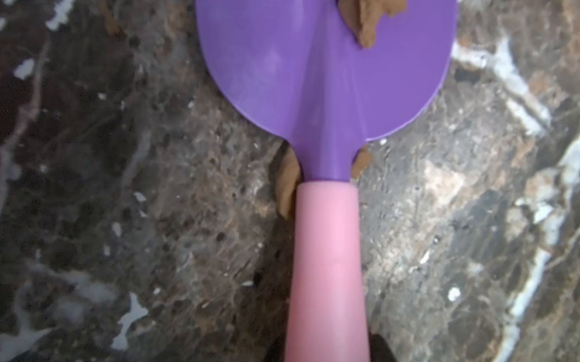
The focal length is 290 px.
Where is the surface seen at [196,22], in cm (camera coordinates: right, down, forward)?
(-2.5, -4.1, 8.4)

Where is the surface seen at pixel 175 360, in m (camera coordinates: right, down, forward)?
(-0.037, 0.055, 0.099)

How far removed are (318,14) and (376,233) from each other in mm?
64

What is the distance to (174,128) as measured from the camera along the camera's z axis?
3.63 inches

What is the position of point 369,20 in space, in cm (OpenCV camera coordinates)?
(2.2, -4.0, 7.6)

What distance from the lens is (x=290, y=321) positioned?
0.233ft

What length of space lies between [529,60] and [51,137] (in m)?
0.149

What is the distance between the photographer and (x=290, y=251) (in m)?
0.094

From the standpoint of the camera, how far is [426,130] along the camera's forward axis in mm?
88

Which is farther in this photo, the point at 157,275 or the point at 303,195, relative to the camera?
the point at 157,275

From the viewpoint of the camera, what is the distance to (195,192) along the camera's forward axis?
0.307 feet

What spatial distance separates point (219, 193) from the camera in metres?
0.093

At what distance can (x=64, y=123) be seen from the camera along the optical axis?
93 millimetres

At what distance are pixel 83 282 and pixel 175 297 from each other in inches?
1.10

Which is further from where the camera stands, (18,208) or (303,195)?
(18,208)

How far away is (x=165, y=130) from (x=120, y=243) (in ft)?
0.118

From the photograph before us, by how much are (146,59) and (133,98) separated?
1.1cm

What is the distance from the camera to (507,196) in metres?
0.089

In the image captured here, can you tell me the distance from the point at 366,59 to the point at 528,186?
6.9 centimetres

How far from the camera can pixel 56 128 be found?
0.094m
